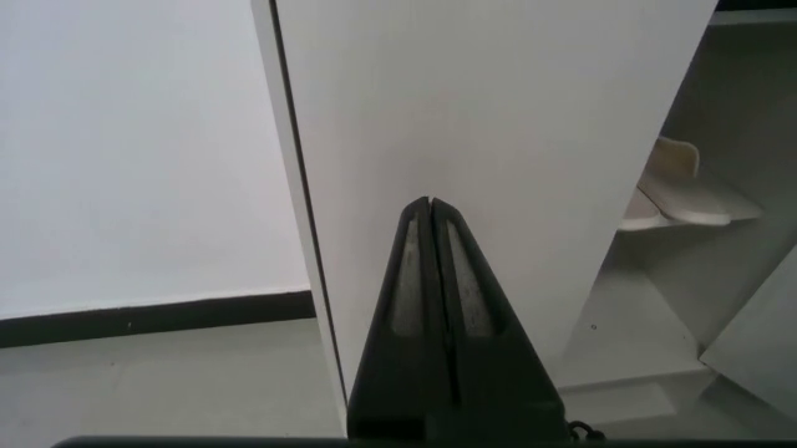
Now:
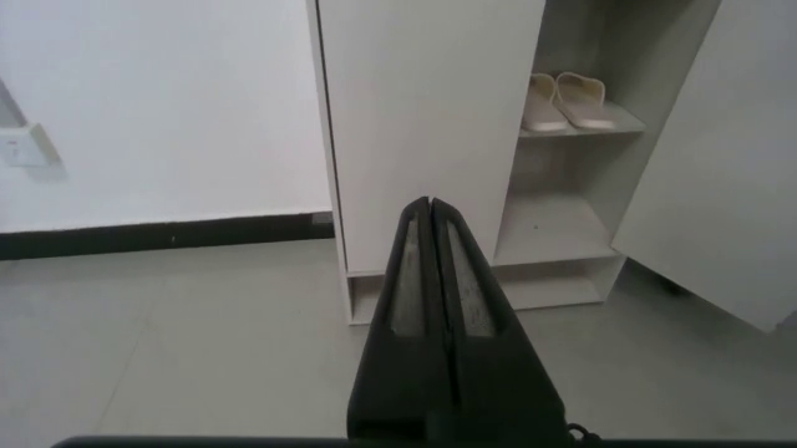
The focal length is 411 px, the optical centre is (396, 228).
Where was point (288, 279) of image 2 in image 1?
[271, 381]
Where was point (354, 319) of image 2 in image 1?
hidden
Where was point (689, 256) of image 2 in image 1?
out of view
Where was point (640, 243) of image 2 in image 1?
[751, 368]
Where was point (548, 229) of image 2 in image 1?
[611, 330]
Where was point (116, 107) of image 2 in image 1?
[34, 178]
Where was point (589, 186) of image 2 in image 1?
[661, 266]
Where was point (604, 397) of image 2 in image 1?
out of view
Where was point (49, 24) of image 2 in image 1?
out of view
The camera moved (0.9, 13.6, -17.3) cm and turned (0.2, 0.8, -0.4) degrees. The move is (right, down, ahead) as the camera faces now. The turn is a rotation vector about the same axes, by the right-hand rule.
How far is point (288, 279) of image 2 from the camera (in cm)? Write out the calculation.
Same point in image 1: (271, 381)
Lens distortion: small
Without the rotation = (271, 381) rotated by (-0.2, -0.8, 0.4) degrees = (263, 382)
Shift in y = 382 − 279 = 103 px
Pixels from centre = 382 − 228 = 154 px
Depth = (focal length × move down − pixels from centre × move ahead) ÷ shift = (411 × 13.6 − 154 × (-17.3)) ÷ 103 = (5589.6 − (-2664.2)) ÷ 103 = 8253.8 ÷ 103 = 80.1 cm
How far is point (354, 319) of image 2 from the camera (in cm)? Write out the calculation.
Same point in image 1: hidden, so can't triangulate
Estimated depth ≈ 69.6 cm
